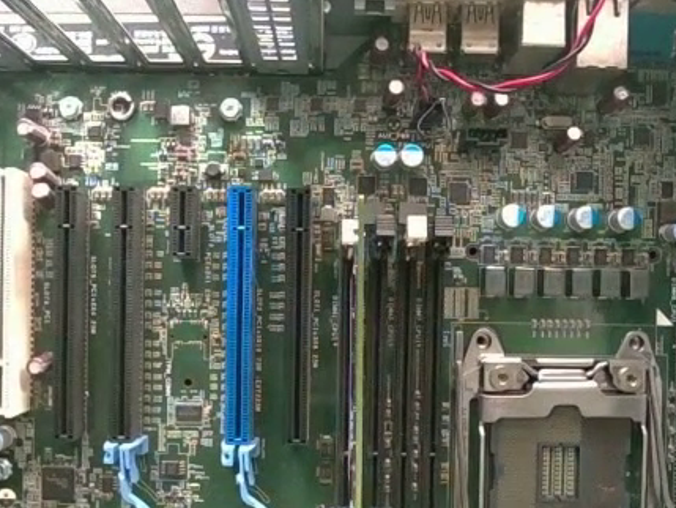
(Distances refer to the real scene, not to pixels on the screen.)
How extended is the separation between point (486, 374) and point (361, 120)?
0.333 feet

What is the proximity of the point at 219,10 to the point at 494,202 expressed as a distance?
11.4 centimetres

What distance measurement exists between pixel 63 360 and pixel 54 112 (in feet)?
0.295

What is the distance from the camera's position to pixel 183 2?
0.177 m

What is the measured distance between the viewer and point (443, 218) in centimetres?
21.0

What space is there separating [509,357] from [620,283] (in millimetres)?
47

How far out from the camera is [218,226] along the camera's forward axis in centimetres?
22.5

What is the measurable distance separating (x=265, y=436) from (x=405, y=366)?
57 mm

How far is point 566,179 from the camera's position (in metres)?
0.229

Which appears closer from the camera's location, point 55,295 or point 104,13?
point 104,13

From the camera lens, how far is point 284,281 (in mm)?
221

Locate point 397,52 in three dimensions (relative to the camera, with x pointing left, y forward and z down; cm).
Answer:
(-2.1, 22.8, -7.2)

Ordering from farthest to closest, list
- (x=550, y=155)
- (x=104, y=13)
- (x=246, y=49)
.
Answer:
1. (x=550, y=155)
2. (x=246, y=49)
3. (x=104, y=13)

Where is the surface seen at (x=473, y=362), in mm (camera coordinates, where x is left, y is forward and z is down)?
(-49, 223, 39)

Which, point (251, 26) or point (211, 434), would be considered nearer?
point (251, 26)

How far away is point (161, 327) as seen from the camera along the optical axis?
0.731 feet

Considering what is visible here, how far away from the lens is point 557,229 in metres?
0.228

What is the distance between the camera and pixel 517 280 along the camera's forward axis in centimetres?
22.1

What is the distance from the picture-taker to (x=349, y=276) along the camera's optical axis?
22.3 cm

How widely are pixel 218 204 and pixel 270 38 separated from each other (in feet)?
0.200

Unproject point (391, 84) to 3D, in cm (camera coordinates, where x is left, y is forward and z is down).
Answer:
(-1.8, 21.7, -5.8)

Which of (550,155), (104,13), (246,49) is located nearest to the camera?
(104,13)

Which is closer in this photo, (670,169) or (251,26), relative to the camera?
(251,26)
